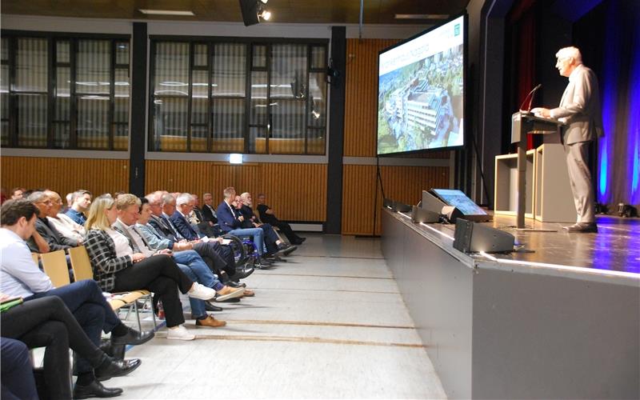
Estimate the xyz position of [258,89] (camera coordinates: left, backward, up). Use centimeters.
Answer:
(135, -1316, 245)

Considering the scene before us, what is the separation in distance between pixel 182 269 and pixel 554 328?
3242 millimetres

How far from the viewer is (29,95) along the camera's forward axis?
520 inches

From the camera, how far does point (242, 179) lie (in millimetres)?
13156

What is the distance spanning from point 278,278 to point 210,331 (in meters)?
2.68

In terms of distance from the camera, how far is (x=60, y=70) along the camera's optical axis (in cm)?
1320

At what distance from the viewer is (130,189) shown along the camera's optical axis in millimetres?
13281

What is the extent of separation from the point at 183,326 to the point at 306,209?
355 inches

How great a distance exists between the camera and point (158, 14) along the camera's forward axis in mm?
12594

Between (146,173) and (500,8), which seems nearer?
(500,8)

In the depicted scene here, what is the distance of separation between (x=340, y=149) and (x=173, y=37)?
174 inches

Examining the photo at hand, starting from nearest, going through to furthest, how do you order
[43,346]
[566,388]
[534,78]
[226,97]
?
[566,388] < [43,346] < [534,78] < [226,97]

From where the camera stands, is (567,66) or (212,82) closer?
(567,66)

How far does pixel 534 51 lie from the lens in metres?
8.02

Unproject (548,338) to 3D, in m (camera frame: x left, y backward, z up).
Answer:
(-0.83, -2.15, -0.50)

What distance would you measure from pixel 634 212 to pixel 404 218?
331 cm

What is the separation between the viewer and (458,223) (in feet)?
9.00

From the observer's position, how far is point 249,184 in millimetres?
13156

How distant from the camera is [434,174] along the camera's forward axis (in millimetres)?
12883

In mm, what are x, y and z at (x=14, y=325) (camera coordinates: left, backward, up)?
(1298, -2533, -533)

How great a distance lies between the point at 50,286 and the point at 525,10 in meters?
7.33

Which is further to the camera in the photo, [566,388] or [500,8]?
[500,8]

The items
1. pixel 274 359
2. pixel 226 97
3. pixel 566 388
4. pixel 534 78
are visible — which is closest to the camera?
pixel 566 388
